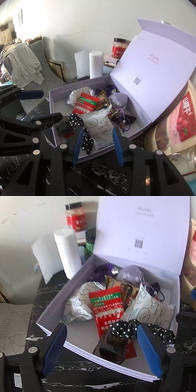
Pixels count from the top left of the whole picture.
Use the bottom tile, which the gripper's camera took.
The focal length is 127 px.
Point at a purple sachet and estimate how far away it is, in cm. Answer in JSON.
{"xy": [130, 275], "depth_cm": 26.9}
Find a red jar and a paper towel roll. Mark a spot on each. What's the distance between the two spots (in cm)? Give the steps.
Red jar: at (76, 217), depth ≈ 38.0 cm
Paper towel roll: at (67, 251), depth ≈ 28.5 cm
Offset in the image plane ≈ 15.8 cm
Depth offset = 38.0 − 28.5 = 9.5 cm
Straight-line distance = √(offset in the image plane² + depth offset²) = √(15.8² + 9.5²) = 18.4 cm
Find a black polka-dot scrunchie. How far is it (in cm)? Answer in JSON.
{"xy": [124, 329], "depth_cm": 17.5}
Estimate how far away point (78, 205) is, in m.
0.36
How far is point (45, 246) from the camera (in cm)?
28.3
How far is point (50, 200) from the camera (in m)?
0.37
